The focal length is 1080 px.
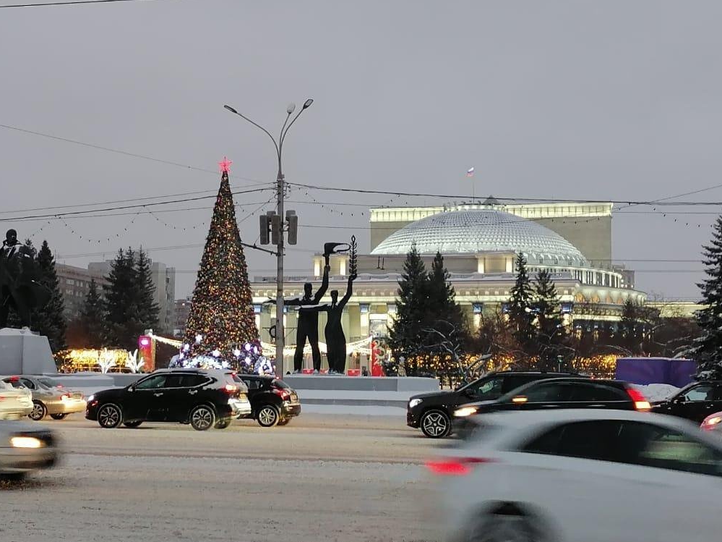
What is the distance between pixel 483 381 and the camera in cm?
2264

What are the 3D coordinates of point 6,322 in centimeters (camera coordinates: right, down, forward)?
(-1380, 200, 4151)

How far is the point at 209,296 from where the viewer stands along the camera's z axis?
4733 cm

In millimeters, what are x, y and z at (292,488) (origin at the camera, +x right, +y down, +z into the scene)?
(-909, 2871, 14209)

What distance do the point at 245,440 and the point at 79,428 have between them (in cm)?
552

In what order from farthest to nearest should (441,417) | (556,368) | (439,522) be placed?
(556,368), (441,417), (439,522)

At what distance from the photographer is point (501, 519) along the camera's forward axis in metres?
8.90

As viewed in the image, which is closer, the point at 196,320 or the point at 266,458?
the point at 266,458

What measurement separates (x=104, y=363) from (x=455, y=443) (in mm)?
69482

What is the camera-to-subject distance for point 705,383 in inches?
1001

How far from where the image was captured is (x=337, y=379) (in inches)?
1730

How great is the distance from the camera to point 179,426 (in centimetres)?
2686

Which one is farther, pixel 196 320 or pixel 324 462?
pixel 196 320

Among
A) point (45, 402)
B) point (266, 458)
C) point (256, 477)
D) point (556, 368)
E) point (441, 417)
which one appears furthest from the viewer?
point (556, 368)

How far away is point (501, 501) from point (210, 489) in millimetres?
6038

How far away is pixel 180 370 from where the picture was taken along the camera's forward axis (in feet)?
83.4

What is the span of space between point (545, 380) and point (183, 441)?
24.4 ft

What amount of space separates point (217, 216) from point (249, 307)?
4.31 metres

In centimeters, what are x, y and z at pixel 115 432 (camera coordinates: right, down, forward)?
(-552, 363, 2405)

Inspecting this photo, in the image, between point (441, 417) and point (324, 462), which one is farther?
point (441, 417)

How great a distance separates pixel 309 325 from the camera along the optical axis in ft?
152

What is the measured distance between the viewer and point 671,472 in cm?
878

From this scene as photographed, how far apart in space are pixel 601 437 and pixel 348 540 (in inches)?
108
